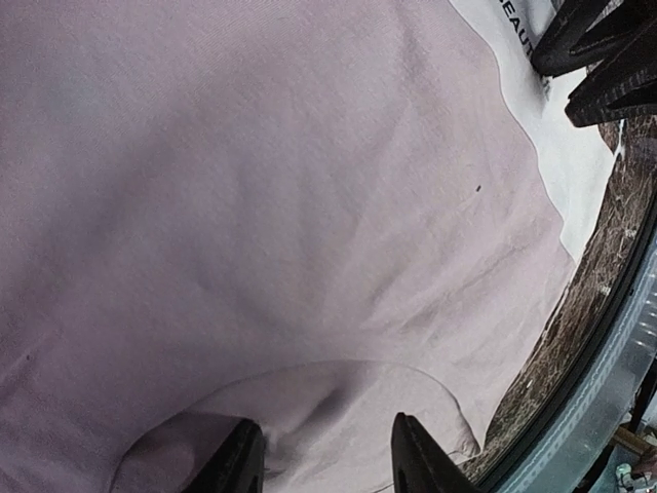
- point 151,297 range from camera: 74 millimeters.
- viewer distance to point 339,136: 83 millimeters.
- point 353,167 depth: 87 millimeters.
- farther-by point 471,147 vs point 190,182: 30 millimeters.
- distance camera to point 437,338: 114 millimeters.
- point 597,292 depth value: 185 millimeters.
- d(point 597,292, point 339,136): 217 millimeters.
